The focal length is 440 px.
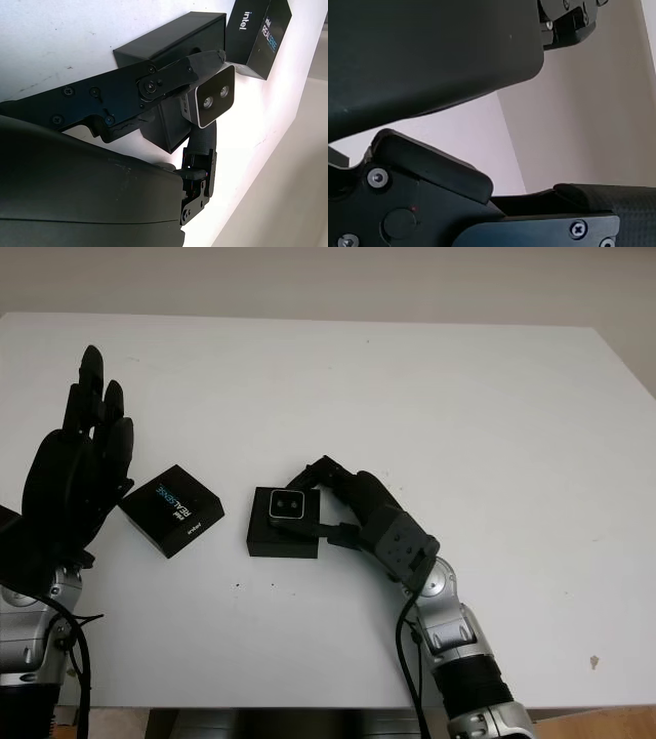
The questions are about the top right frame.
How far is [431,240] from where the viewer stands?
0.08 metres

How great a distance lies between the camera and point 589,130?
19.07 inches

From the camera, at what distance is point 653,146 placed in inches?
18.77

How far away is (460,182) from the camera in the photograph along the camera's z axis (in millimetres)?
78

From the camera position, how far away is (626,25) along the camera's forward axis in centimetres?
45.1

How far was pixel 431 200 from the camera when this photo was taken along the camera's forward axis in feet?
0.25
